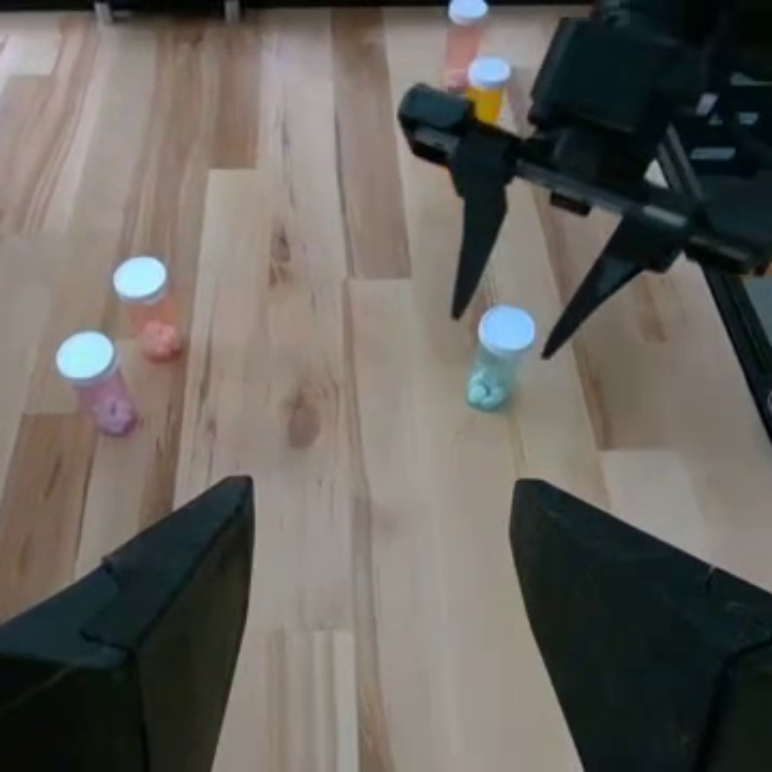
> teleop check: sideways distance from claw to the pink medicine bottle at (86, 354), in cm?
12.5 cm left
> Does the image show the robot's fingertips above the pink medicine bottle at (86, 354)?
No
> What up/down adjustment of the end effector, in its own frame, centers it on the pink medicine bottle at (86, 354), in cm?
3.8 cm down
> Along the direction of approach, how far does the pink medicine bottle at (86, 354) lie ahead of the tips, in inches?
About 8.4 in
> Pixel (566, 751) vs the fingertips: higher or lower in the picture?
Lower
